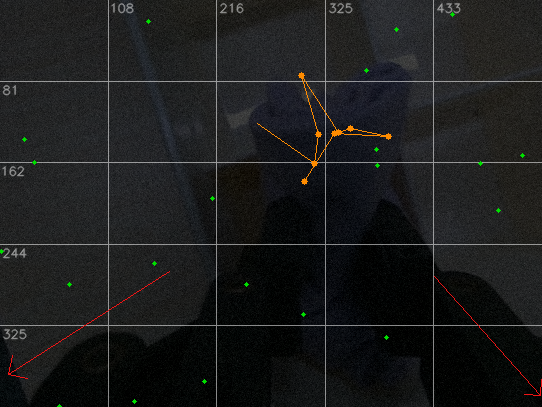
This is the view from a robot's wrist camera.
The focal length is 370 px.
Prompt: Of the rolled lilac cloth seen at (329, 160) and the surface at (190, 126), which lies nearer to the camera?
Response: rolled lilac cloth seen at (329, 160)

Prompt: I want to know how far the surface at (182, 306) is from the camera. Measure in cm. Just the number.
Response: 15.8

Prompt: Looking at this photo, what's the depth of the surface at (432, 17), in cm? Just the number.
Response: 15.2

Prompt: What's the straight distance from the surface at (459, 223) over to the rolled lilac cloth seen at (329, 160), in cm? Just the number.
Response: 10.5

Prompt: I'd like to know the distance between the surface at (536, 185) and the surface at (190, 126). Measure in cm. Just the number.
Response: 12.8

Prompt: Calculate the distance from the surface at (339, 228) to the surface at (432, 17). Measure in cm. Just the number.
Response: 11.8

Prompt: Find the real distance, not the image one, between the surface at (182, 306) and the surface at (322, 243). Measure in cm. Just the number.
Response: 9.0

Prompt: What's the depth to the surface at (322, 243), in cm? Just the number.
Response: 9.1

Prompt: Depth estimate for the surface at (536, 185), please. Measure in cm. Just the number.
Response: 13.3

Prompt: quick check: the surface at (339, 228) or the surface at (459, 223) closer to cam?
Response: surface at (339, 228)

